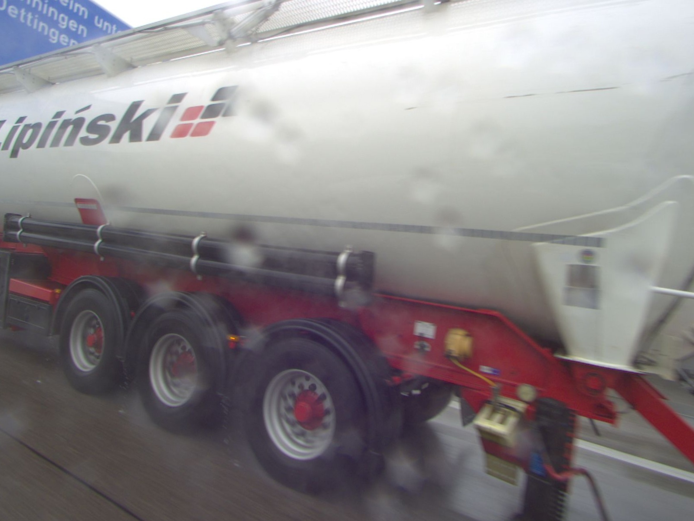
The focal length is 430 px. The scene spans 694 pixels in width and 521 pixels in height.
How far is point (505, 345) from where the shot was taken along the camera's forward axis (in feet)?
9.01

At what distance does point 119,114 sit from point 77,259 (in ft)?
6.73

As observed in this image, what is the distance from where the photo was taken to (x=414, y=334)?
304 cm

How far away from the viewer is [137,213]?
4076 millimetres

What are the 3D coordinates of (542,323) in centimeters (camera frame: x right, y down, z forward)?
(115, 36, 257)

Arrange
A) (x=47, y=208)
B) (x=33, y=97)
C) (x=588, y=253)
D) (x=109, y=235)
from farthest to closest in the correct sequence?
(x=33, y=97) → (x=47, y=208) → (x=109, y=235) → (x=588, y=253)

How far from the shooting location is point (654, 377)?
90.2 inches

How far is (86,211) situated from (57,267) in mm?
784

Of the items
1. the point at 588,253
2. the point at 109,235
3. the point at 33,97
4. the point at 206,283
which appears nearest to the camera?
the point at 588,253

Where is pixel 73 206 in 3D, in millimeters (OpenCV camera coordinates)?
(-3064, -578, 4681)

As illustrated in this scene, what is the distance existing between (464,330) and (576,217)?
0.93 meters

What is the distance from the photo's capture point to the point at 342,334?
330 centimetres

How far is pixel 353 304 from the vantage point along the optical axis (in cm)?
316

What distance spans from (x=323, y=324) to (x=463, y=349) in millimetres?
1069

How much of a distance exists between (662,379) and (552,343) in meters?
0.52

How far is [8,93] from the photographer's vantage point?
6202mm

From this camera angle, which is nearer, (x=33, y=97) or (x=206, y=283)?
(x=206, y=283)

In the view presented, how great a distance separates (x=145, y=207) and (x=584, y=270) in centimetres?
367

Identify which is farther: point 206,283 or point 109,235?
point 109,235

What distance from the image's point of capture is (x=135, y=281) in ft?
14.1

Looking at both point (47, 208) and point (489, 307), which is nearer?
point (489, 307)

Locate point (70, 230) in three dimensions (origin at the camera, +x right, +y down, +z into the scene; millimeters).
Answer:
(-3139, -329, 4728)

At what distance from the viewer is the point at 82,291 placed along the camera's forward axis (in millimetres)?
4925
